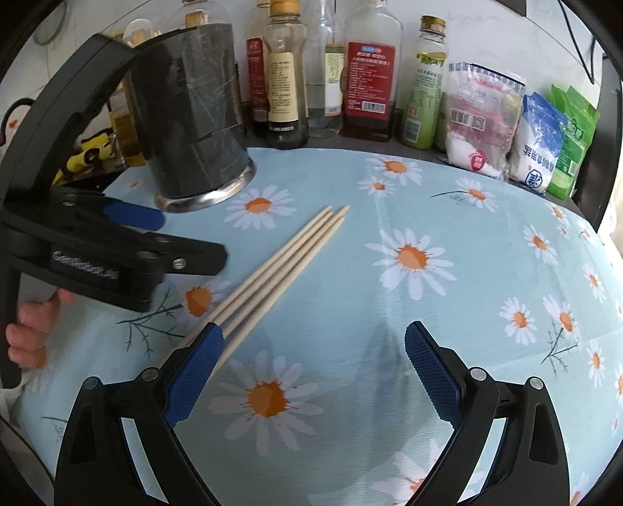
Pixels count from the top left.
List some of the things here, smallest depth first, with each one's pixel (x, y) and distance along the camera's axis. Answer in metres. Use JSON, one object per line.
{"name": "black cylindrical container", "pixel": [184, 99], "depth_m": 0.131}
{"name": "wooden chopstick", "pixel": [219, 319], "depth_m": 0.131}
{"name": "wooden chopstick", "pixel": [284, 267], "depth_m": 0.155}
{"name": "wooden chopstick", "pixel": [294, 242], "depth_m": 0.170}

